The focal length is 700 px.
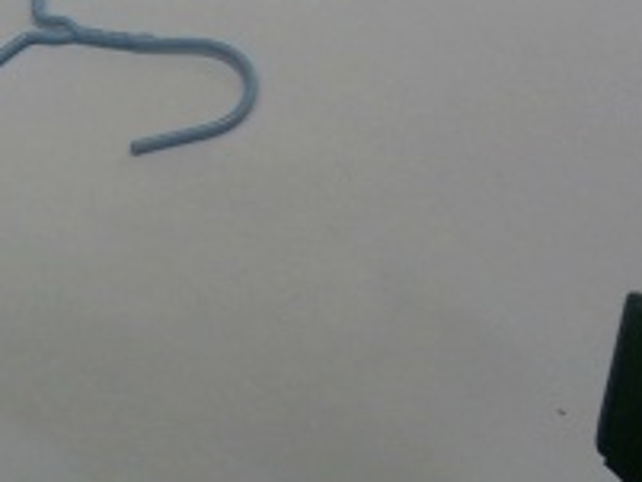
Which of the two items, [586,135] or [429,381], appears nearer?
[429,381]

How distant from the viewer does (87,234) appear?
22.5 cm

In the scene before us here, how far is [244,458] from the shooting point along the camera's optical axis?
18.9 cm

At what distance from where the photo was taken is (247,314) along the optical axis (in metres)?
0.214

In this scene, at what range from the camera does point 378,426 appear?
0.653ft

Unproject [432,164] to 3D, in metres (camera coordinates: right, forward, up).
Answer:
(0.037, 0.254, 0.026)

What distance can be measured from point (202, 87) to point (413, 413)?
0.144 meters

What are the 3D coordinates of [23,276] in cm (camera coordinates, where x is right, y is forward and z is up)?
(-9.6, 21.3, -1.1)

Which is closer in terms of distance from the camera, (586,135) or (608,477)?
(608,477)

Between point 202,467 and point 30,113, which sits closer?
point 202,467

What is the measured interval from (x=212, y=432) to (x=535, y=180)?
0.140 meters

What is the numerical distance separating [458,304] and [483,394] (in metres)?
0.029

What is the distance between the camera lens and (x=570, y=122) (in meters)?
0.270

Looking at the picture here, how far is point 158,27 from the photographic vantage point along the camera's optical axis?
0.929ft

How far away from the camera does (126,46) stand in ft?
0.902

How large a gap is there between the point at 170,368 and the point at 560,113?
16.9cm

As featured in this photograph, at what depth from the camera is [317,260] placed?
228 mm
